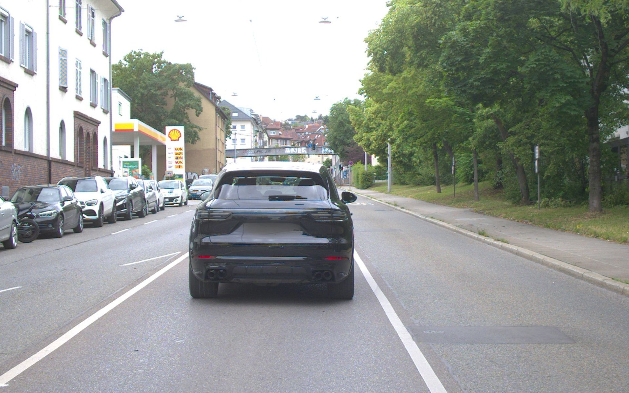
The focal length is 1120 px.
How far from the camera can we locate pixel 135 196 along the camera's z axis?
1601 inches

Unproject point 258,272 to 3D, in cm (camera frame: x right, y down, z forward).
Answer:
(-59, 88, 1242)

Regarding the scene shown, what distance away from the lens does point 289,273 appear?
40.6 ft

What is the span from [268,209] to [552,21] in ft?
65.6

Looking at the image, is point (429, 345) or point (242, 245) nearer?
point (429, 345)

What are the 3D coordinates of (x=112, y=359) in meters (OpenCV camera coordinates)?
(-1.66, 1.38, 9.35)

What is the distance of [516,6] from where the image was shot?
27.3 meters

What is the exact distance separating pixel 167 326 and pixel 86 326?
81 centimetres

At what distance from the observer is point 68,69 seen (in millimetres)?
48797

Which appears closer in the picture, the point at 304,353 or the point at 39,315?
the point at 304,353

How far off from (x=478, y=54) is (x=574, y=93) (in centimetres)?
311

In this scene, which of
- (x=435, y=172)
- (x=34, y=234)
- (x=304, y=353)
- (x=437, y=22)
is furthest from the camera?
(x=435, y=172)

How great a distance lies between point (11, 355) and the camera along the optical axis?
9560mm

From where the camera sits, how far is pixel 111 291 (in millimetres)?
14399

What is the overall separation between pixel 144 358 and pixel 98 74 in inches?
1867

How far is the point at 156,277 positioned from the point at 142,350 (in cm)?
663

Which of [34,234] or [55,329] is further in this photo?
[34,234]

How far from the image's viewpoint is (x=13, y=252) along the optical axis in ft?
77.1

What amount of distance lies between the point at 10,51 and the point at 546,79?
2083 centimetres

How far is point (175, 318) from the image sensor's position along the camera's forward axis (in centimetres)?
1175

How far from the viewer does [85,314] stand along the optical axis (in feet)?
39.6

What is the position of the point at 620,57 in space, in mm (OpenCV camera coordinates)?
(8121, -3552, 29608)

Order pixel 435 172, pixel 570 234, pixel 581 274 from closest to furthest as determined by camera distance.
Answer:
pixel 581 274, pixel 570 234, pixel 435 172
